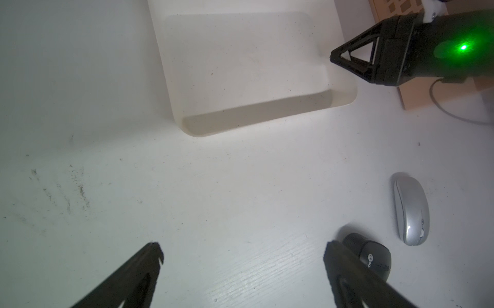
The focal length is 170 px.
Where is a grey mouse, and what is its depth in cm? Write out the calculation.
Pixel: (410, 200)
Endpoints: (396, 212), (428, 208)
Apparent size = sqrt((428 - 396)**2 + (212 - 208)**2) = 32 px
Physical size ~ 5.5 cm
Distance from the camera = focal length * physical size / apparent size = 170 * 5.5 / 32 = 29.2 cm
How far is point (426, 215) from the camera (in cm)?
30.2
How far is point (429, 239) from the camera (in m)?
0.328
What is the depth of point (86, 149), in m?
0.204
